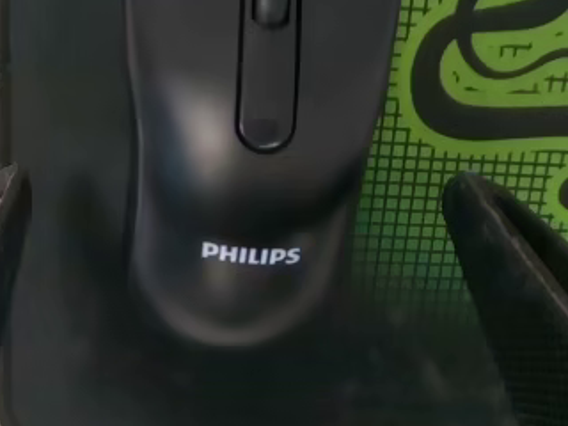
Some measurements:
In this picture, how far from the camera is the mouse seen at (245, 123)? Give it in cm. approx. 10.9 centimetres
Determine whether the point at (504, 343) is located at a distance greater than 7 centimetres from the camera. yes
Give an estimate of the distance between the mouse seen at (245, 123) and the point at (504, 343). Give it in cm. approx. 6.0 centimetres
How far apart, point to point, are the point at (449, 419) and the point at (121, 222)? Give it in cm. approx. 11.4 centimetres
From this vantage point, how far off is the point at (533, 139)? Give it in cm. approx. 16.3 centimetres
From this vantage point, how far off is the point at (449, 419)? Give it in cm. approx. 18.1 centimetres
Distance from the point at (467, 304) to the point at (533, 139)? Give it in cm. approx. 4.8 centimetres
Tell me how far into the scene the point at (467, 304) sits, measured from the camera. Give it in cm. approx. 17.2 centimetres
